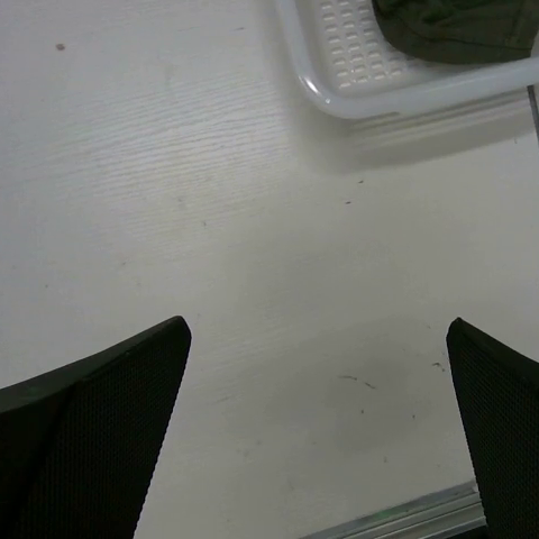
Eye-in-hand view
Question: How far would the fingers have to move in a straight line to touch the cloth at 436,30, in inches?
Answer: 12.0 in from the fingertips.

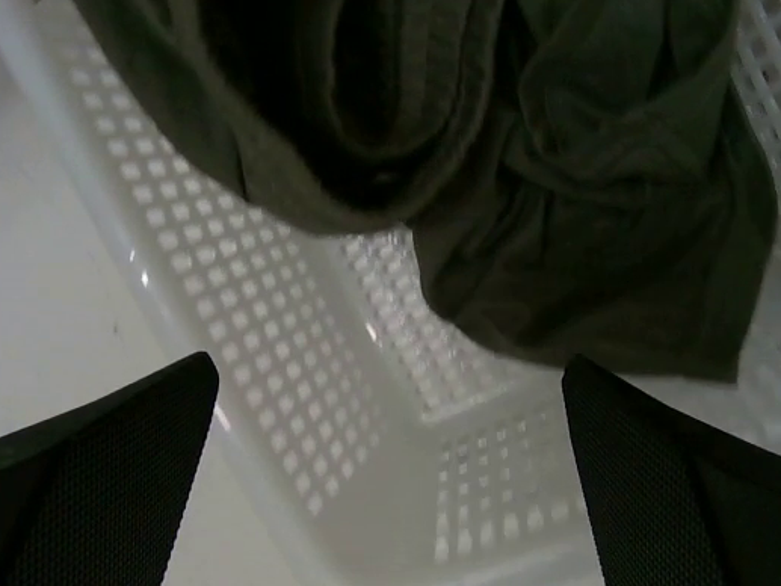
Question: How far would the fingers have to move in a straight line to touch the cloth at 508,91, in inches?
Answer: 5.2 in from the fingertips.

